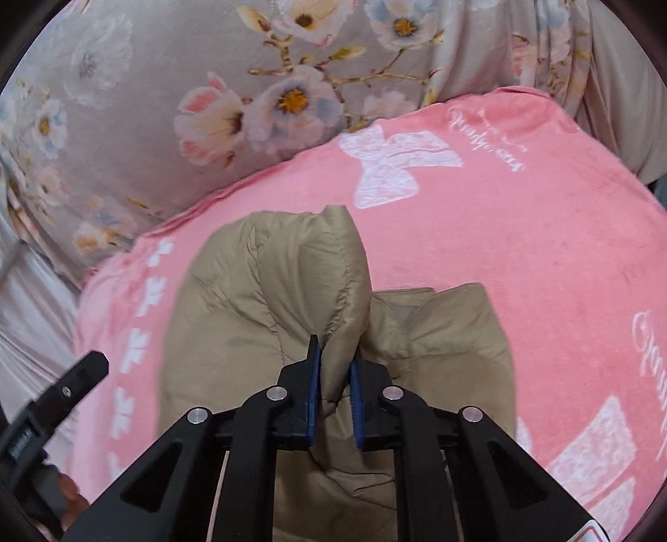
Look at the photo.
Can you tell how far the pink blanket at x=521, y=250 is from the camera? (in inches) No need to be exact.
10 in
Which object lies further away from the lens, point x=463, y=128 or point x=191, y=396?
point x=463, y=128
Farther one, point x=207, y=79 or point x=329, y=248?
point x=207, y=79
Is point x=270, y=310 farther from the camera than point x=198, y=123? (yes/no)
no
At what distance from the camera does point x=188, y=179 appear? (in inches) No need to be exact.
20 in
